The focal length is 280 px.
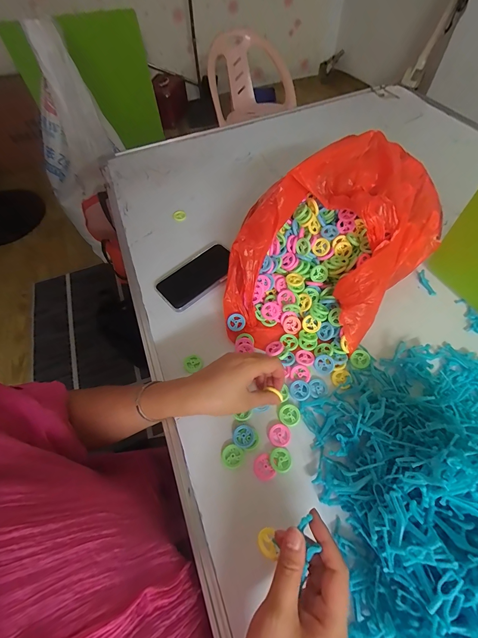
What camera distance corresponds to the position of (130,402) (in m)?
0.35

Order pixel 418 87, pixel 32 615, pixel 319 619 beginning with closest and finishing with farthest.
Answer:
pixel 32 615, pixel 319 619, pixel 418 87

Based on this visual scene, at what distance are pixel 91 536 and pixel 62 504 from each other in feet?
0.12

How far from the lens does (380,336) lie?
452mm

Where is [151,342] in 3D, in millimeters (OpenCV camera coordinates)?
(-151, 41, 484)

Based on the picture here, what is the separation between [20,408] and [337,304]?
0.43 metres

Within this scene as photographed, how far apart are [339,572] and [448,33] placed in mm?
2085

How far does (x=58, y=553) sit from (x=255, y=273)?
37.5 cm

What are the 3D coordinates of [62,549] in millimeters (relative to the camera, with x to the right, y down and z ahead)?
(-139, 181, 220)

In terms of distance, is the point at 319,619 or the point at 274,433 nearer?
the point at 319,619

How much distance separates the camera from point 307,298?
18.18 inches

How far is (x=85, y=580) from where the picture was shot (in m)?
0.22

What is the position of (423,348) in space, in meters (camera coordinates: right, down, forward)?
(0.285, 0.046, 0.431)

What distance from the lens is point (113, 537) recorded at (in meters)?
0.26

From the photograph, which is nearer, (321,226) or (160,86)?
(321,226)

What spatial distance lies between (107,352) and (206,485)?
774mm

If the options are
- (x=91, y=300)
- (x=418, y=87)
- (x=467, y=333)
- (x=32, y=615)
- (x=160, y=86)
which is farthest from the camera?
(x=160, y=86)

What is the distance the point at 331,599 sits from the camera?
0.730 ft

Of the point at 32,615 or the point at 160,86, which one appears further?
the point at 160,86

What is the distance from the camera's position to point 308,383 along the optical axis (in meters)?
0.42

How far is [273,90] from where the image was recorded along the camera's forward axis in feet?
5.22

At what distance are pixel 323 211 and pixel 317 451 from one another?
0.37 metres

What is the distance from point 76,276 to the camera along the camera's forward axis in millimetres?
1280
